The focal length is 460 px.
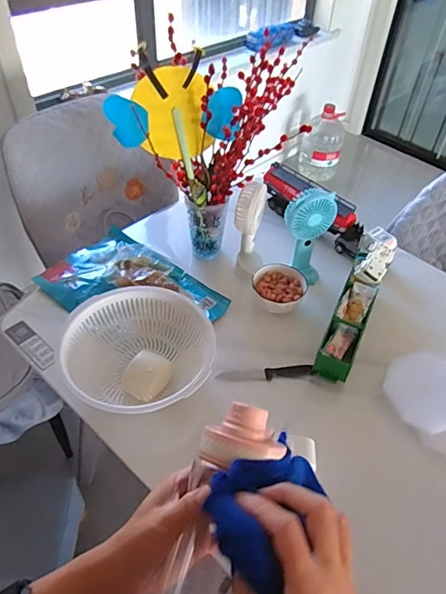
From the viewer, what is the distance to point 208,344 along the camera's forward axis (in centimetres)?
76.3

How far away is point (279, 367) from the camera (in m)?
0.810

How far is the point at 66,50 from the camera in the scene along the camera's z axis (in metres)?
1.571

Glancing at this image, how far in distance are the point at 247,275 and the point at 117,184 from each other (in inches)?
21.11

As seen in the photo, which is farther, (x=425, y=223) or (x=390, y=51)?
(x=390, y=51)

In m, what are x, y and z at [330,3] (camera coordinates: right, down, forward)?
(0.523, -1.415, 2.231)

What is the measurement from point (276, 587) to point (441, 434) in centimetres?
56.7

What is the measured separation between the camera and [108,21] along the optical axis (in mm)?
1623

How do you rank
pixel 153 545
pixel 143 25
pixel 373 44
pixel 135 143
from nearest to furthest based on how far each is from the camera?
pixel 153 545 < pixel 135 143 < pixel 143 25 < pixel 373 44

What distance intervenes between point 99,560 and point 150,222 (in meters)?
0.834

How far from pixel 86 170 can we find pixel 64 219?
137mm

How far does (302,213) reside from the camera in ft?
2.859

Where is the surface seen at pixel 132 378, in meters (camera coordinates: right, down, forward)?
(-0.148, 0.135, 0.756)

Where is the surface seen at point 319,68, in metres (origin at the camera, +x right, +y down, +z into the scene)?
(0.494, -1.153, 2.337)

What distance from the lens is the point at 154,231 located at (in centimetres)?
108.0

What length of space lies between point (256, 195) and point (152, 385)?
394 mm

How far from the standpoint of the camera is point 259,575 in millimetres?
274

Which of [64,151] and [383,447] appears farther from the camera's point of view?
[64,151]

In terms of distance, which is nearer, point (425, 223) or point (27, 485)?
point (425, 223)

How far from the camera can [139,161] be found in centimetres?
129.1

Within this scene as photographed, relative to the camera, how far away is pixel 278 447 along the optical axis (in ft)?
1.162

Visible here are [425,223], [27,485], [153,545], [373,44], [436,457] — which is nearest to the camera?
[153,545]

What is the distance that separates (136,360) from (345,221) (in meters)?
0.550
